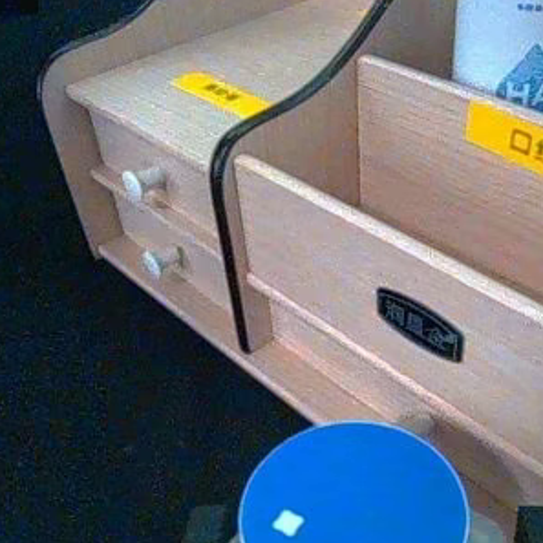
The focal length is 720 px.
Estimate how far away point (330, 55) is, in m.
0.305
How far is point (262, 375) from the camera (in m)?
0.272
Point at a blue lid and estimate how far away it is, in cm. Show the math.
Pixel: (355, 520)
Edge pixels: (240, 521), (468, 521)
Size in the image = 468 - 240 = 228 px
Actual size ~ 5.3 cm
Depth = focal length * actual size / size in the image = 720 * 5.3 / 228 = 16.7 cm
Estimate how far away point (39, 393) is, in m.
0.276
